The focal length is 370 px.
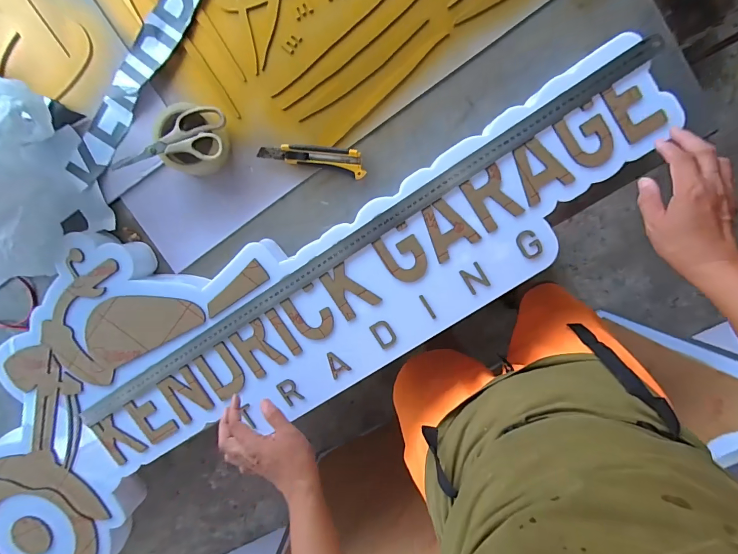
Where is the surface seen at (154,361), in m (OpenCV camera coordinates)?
(-0.347, 0.136, 0.604)

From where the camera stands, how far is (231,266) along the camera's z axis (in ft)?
1.86

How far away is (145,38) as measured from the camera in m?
0.59

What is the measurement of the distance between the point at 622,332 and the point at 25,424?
1383mm

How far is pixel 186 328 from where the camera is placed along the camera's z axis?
58.7 centimetres

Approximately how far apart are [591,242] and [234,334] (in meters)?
1.25

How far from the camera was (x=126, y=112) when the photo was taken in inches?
23.78

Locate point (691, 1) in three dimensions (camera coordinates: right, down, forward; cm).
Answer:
(91.5, -78.3, 104.3)

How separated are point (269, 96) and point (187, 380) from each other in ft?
1.54

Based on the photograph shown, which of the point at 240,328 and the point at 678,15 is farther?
the point at 678,15

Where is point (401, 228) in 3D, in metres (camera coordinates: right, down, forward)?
(0.047, -0.073, 0.547)

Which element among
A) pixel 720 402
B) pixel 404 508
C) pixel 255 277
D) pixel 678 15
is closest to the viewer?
pixel 255 277

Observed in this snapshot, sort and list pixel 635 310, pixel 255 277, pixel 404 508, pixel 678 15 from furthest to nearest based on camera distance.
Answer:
pixel 635 310 → pixel 678 15 → pixel 404 508 → pixel 255 277

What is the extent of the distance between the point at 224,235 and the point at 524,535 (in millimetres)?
579

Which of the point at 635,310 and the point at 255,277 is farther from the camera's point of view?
the point at 635,310

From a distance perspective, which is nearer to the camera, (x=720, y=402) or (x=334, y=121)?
(x=334, y=121)

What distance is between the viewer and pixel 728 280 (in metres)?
0.38

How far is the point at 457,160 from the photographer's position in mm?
527

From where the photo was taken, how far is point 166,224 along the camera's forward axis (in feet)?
2.09

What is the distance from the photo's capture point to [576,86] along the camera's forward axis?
1.633ft

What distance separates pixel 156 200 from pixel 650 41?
0.77 metres

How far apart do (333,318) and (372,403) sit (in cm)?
97.2

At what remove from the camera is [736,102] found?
1226mm
